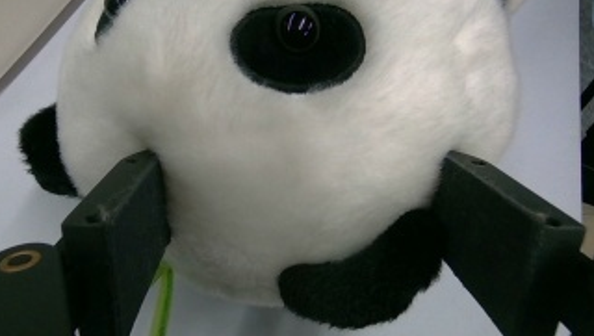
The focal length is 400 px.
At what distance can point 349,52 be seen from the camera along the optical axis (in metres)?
0.092

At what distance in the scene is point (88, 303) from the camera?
2.55 inches

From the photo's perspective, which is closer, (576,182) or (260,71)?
(260,71)

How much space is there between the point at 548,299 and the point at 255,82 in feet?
0.224

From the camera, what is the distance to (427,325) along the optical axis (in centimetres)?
16.9

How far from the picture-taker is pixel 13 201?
0.554ft

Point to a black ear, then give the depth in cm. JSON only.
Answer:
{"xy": [368, 281], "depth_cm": 10.1}

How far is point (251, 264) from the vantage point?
10.9 centimetres

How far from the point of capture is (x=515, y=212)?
0.070 meters

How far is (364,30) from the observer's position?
9.1cm

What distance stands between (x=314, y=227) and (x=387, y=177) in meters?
0.021

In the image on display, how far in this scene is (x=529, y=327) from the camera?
2.82 inches

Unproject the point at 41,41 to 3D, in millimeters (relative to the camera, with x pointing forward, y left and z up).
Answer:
(204, 139, 68)

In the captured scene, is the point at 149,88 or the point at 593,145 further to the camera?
the point at 593,145

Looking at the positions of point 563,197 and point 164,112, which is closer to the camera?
point 164,112

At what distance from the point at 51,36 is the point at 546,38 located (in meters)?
0.280

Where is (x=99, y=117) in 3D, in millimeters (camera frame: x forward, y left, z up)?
(101, 52, 13)

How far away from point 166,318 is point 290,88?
0.371ft
